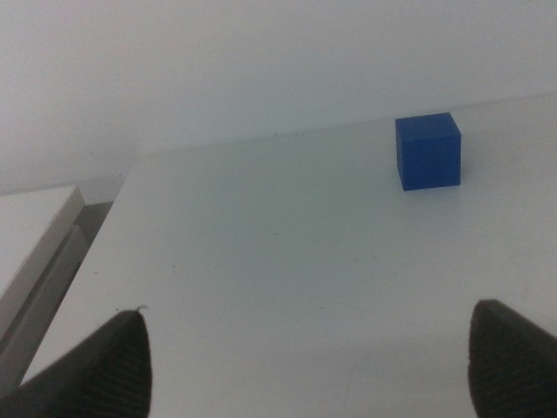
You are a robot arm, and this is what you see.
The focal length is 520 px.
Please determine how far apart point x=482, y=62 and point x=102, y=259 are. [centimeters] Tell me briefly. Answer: About 44.8 centimetres.
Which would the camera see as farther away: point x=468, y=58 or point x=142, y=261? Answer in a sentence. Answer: Point x=468, y=58, it's more distant.
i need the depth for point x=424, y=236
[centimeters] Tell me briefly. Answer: Looks like 41.6 centimetres.
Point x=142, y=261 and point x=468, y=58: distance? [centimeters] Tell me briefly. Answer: Just about 40.8 centimetres.
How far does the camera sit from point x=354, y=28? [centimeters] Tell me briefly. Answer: Roughly 56.2 centimetres.
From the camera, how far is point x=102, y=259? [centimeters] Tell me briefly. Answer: 47.2 centimetres from the camera.
